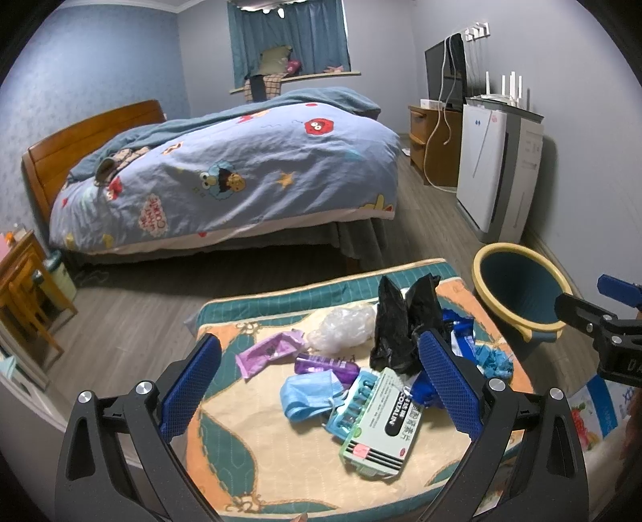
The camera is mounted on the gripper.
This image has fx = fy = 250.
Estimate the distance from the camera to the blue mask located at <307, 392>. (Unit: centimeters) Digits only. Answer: 28.5
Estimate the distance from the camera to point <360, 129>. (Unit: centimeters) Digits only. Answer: 54.4
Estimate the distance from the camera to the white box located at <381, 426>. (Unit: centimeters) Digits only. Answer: 23.6
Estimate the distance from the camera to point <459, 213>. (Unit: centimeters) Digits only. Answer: 111.4
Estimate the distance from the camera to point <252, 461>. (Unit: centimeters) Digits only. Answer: 23.3
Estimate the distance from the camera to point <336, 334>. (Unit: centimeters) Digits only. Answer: 34.4
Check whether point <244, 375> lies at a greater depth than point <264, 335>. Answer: No.
